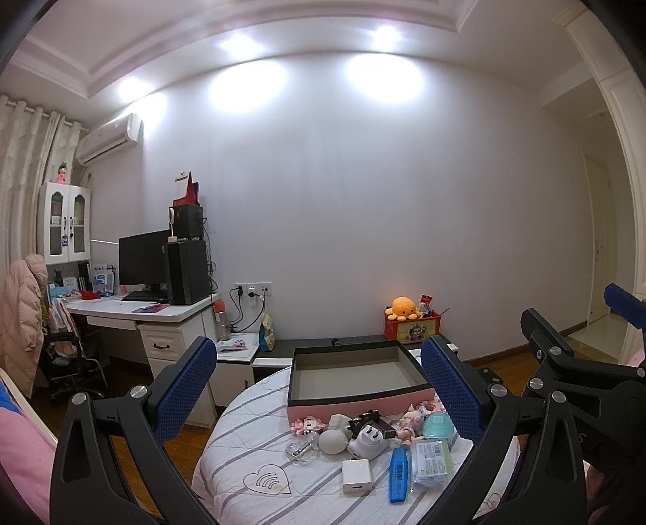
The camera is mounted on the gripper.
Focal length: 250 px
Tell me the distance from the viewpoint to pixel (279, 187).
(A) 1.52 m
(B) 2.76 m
(A)
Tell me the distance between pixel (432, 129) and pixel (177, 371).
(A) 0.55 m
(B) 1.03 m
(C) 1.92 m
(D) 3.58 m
(C)
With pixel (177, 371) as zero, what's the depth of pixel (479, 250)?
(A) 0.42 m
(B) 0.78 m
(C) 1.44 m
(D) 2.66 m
(C)
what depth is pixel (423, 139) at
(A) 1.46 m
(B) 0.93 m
(A)
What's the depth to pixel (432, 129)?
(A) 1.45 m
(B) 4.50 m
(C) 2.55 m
(A)
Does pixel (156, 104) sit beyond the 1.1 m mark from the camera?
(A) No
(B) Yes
(B)
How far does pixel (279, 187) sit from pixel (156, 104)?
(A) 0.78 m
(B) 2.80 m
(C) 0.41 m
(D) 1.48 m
(D)
